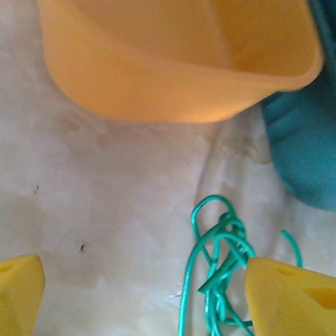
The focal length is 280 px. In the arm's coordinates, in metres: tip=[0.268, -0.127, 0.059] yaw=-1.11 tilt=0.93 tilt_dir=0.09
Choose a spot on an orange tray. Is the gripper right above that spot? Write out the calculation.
Orange tray: at (133, 98)
Spot straight below the gripper: (101, 273)
Error right in the image ≈ 0.000 m
Error up in the image ≈ 0.078 m
Image right, in the arm's axes = (cos(yaw), sin(yaw)) = (cos(-1.11), sin(-1.11)) = (0.445, -0.896)
Image up, in the arm's axes = (-sin(yaw), cos(yaw)) = (0.896, 0.445)
Move = error right × image right + error up × image up = 0.000 × (0.445, -0.896) + 0.078 × (0.896, 0.445) = (0.070, 0.035) m
Target = tip + move = (0.268, -0.127) + (0.070, 0.035) = (0.338, -0.092) m
Length of the move = √(0.070² + 0.035²) = 0.078 m
Lined up (within 0.02 m)? 0.078 ≥ 0.02, so no
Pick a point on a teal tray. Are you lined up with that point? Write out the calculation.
Teal tray: at (321, 161)
Spot straight below the gripper: (101, 273)
Error right in the image ≈ 0.116 m
Error up in the image ≈ 0.062 m
Image right, in the arm's axes = (cos(yaw), sin(yaw)) = (cos(-1.11), sin(-1.11)) = (0.445, -0.896)
Image up, in the arm's axes = (-sin(yaw), cos(yaw)) = (0.896, 0.445)
Move = error right × image right + error up × image up = 0.116 × (0.445, -0.896) + 0.062 × (0.896, 0.445) = (0.107, -0.076) m
Target = tip + move = (0.268, -0.127) + (0.107, -0.076) = (0.375, -0.203) m
Length of the move = √(0.107² + (-0.076)²) = 0.131 m
Lined up (within 0.02 m)? 0.131 ≥ 0.02, so no
